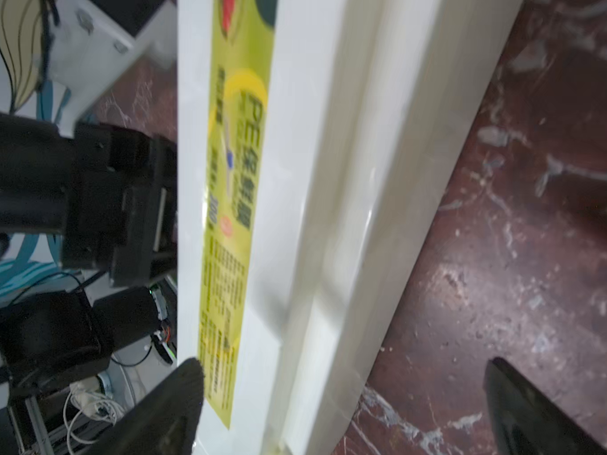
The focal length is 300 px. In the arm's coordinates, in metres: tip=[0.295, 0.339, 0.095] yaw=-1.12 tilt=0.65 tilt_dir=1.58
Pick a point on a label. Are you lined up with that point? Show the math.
Label: pixel (236, 171)
Where the gripper would land, going straight down: (434, 272)
Gap right in the image ~ -0.040 m
Gap up in the image ~ 0.057 m
Image right, in the arm's axes = (cos(yaw), sin(yaw)) = (cos(-1.12), sin(-1.12)) = (0.436, -0.900)
Image up, in the arm's axes = (-sin(yaw), cos(yaw)) = (0.900, 0.436)
Move = gap right * image right + gap up * image up = -0.040 * (0.436, -0.900) + 0.057 * (0.900, 0.436) = (0.034, 0.061) m
Goal = tip + move = (0.295, 0.339) + (0.034, 0.061) = (0.329, 0.400) m
Length of the move = sqrt(0.034**2 + 0.061**2) = 0.070 m
Lined up (within 0.02 m)? 0.070 >= 0.02, so no
